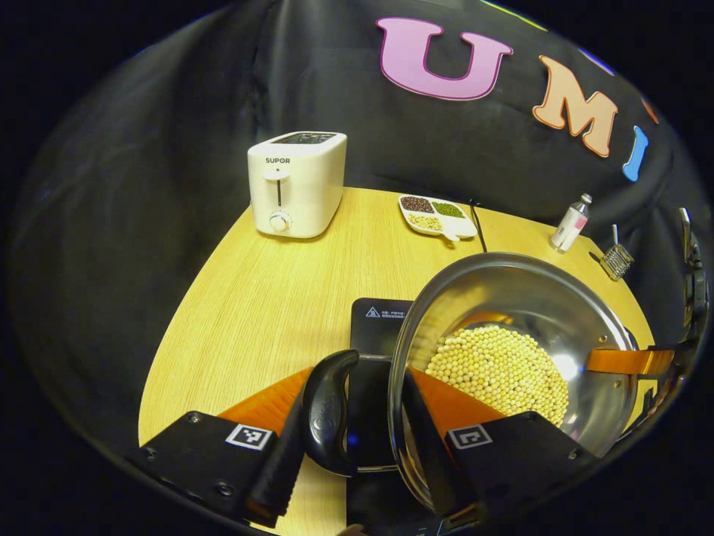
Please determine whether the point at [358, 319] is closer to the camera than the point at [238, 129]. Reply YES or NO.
YES.
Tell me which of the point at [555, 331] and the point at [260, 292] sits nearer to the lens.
point at [555, 331]
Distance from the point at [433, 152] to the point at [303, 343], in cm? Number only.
56.3
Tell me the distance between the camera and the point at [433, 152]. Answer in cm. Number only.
51.5
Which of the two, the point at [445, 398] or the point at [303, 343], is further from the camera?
point at [303, 343]
